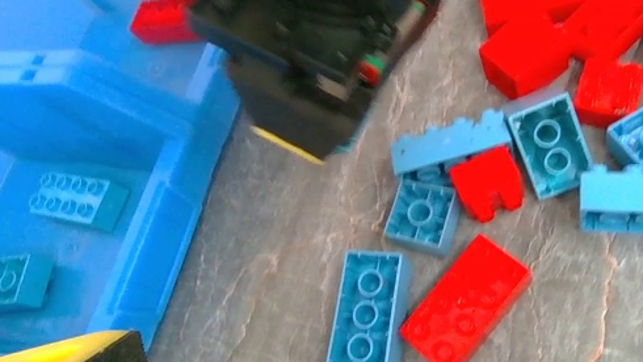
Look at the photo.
I'd like the distance from the camera to the small teal brick seen at column 76, row 200. Roughly 14.0 inches.
Is the breadth of the red lego seen at column 467, row 302 smaller than 2.6 inches? (yes/no) Yes.
In the real world, how long is the red lego seen at column 467, row 302? Roughly 2.5 inches.
Any idea how wide the small teal brick seen at column 76, row 200 is? Roughly 1.2 inches.
Along the viewing direction, how far away is the red lego seen at column 467, row 302? Roughly 9.7 inches.
